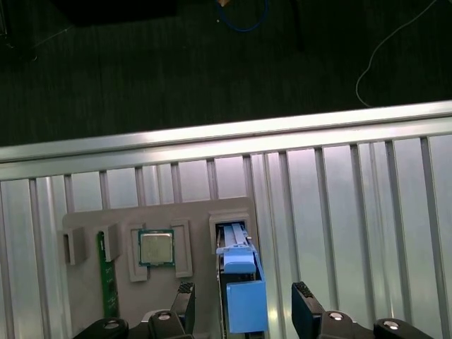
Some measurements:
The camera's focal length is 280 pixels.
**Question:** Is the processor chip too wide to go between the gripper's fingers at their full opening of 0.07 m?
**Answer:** no

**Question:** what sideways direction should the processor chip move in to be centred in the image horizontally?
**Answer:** right

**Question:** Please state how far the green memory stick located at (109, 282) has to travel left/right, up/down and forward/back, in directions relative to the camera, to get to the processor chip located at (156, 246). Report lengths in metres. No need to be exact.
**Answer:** right 0.05 m / up 0.04 m / forward 0.00 m

